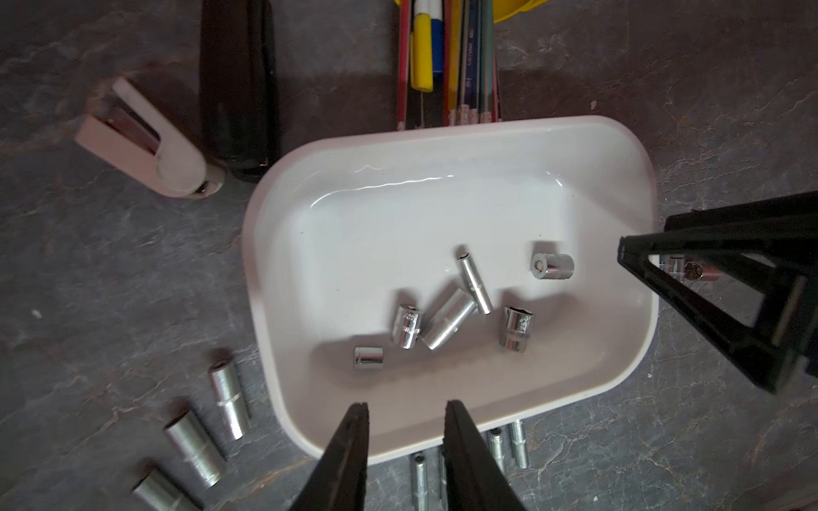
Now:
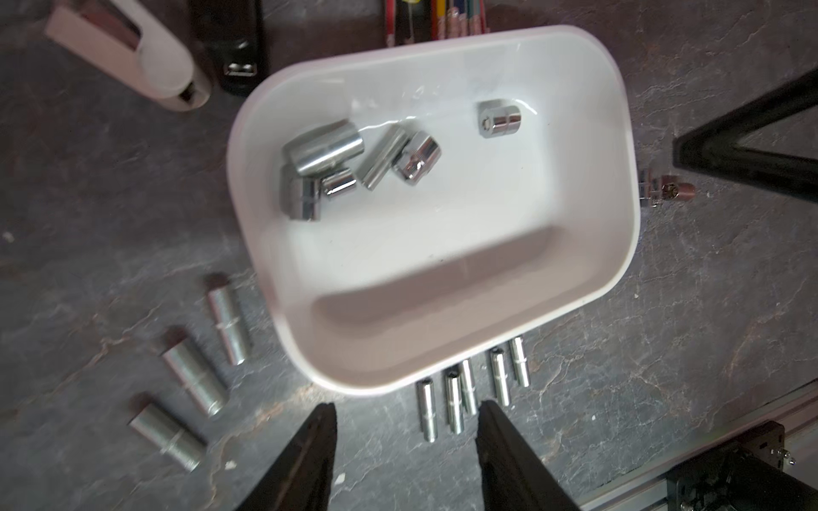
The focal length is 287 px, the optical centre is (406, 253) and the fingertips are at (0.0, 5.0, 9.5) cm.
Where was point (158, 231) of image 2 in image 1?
[170, 308]
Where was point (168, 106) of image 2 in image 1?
[183, 197]
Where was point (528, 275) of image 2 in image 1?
[535, 347]
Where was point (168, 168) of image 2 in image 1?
[181, 251]
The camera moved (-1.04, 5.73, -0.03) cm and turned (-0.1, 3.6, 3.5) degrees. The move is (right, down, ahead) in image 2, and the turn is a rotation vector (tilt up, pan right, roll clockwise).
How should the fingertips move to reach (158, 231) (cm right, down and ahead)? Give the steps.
In image 1: (170, 308)
Lens distortion: small
With the camera's turn undone = (170, 308) rotated by (0.1, -3.6, -3.5) degrees = (142, 326)
Parallax in y = 326 - 231 = 95 px
Pixels from centre = 326 - 253 = 73 px
Depth = (focal length * move down - pixels from centre * move ahead) / parallax = (287 * 5.73 - 73 * (-0.03)) / 95 = (1644.51 - (-2.19)) / 95 = 1646.7 / 95 = 17.3 cm
Right of the camera = (x - centre x) * depth / focal length = (158 - 406) * 17.3 / 287 = -14.9 cm
Down from the camera = (y - centre y) * depth / focal length = (231 - 253) * 17.3 / 287 = -1.3 cm
From the fingertips = (right, down, depth) - fingertips = (-14.9, -1.3, 17.3) - (0.0, 5.0, 9.5) = (-14.9, -6.3, 7.8) cm
Is that point where the fingertips would close? no
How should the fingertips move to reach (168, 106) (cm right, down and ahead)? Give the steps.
In image 1: (183, 197)
Lens distortion: small
With the camera's turn undone = (183, 197) rotated by (0.1, -3.6, -3.5) degrees = (149, 208)
Parallax in y = 208 - 106 = 102 px
Pixels from centre = 208 - 253 = -45 px
Depth = (focal length * move down - pixels from centre * move ahead) / parallax = (287 * 5.73 - (-45) * (-0.03)) / 102 = (1644.51 - 1.35) / 102 = 1643.16 / 102 = 16.1 cm
Right of the camera ≈ -13.4 cm
Down from the camera ≈ -7.8 cm
From the fingertips = (right, down, depth) - fingertips = (-13.4, -7.8, 16.1) - (0.0, 5.0, 9.5) = (-13.4, -12.8, 6.6) cm
Is that point where the fingertips would close? no
